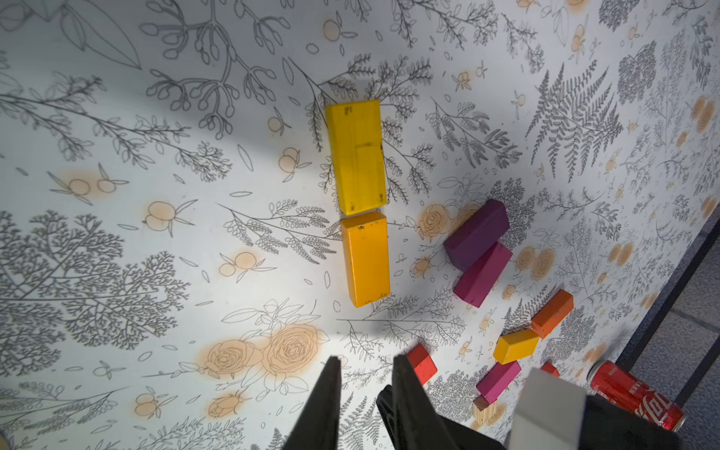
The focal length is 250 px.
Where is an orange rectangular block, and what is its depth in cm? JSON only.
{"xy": [561, 305], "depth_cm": 32.6}
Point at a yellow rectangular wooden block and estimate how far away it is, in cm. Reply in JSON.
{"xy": [353, 119], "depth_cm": 13.8}
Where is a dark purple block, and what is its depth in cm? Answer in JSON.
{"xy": [478, 233], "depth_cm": 21.3}
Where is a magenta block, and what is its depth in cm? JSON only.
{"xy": [501, 375], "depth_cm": 32.1}
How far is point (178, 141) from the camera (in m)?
0.121
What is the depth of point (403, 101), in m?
0.162
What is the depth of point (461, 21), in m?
0.161
